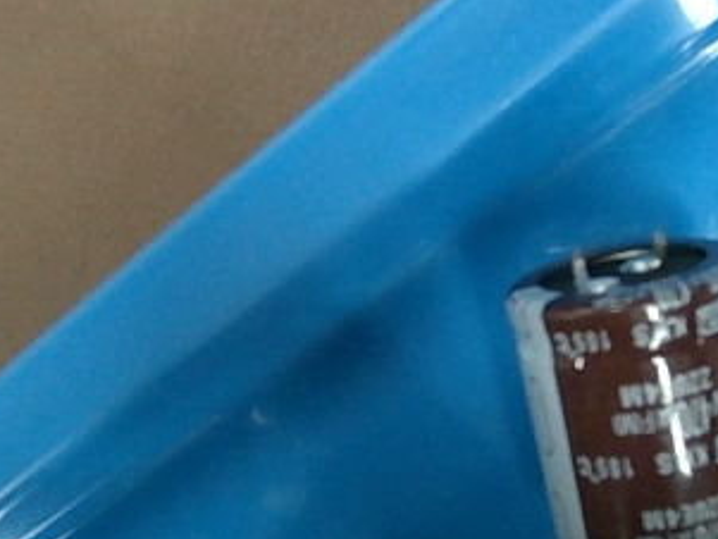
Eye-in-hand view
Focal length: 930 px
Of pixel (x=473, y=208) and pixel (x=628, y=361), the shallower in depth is pixel (x=628, y=361).
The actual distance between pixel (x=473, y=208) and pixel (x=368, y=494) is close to 0.050m.
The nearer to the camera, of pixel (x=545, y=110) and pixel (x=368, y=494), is pixel (x=545, y=110).
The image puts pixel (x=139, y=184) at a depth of 0.144m.
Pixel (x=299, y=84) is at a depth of 0.135m.
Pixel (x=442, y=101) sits 0.101m from the camera.
